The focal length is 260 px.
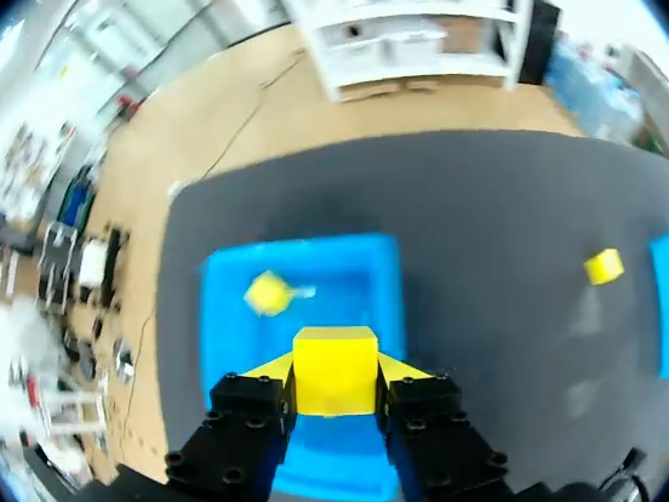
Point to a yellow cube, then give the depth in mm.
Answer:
(335,371), 96 mm

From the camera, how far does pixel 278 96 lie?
1.414 metres

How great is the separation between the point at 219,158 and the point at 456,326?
61.38 inches

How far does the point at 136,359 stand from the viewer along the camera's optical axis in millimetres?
1195

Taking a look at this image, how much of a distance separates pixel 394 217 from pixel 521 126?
1.399 metres

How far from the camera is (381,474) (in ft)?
0.617

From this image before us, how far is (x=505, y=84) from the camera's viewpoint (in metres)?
1.039

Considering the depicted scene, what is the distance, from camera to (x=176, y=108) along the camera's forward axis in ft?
5.894

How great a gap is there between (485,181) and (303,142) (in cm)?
116.8

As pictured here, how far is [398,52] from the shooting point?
0.982 metres

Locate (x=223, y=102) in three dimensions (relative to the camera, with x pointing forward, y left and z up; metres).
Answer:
(1.565, 0.836, 1.130)

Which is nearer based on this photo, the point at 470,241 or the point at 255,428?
the point at 255,428

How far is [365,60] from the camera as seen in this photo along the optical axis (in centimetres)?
103.3

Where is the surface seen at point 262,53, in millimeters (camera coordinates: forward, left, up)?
(1679, 629, 1730)

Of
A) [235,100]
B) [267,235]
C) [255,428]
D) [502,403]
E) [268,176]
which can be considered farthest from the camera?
[235,100]

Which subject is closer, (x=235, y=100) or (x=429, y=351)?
(x=429, y=351)

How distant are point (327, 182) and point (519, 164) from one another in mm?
246

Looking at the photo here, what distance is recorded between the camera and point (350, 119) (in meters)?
1.235
